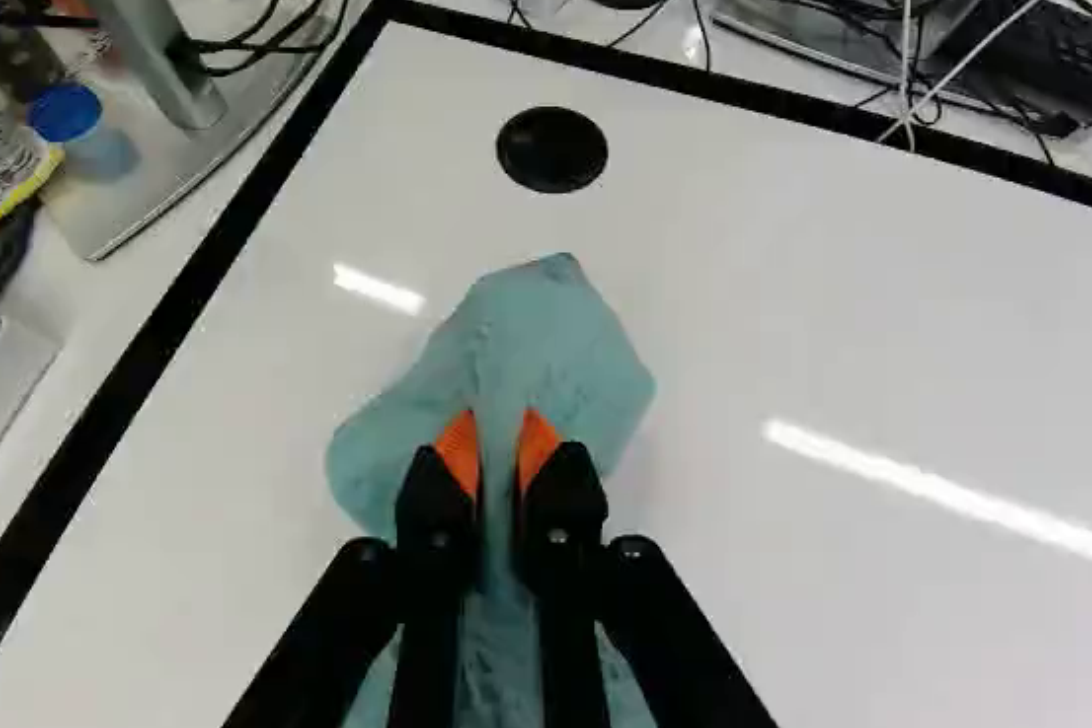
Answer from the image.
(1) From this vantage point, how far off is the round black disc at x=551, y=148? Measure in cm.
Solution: About 36.8cm.
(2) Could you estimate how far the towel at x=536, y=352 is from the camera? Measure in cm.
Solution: About 17.0cm.
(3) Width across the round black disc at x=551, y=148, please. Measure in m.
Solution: About 0.086m.
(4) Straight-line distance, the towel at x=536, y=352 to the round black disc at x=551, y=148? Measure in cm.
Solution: About 25.5cm.
